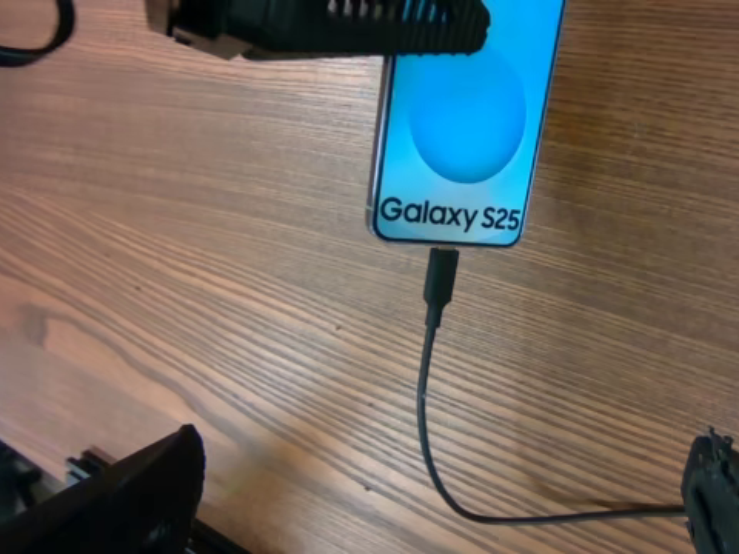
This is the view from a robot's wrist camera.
Robot, how far forward along the tool axis is the phone at [461, 113] from your fingertips, in centimeters? The approach-axis offset between the TCP and the phone at [461, 113] is 12.0 centimeters.
Which way, and how far, should the hand shift sideways to be centered on the phone at [461, 113], in centimeters? The lateral move that lines the hand up with the phone at [461, 113] is 0.5 centimeters to the right.
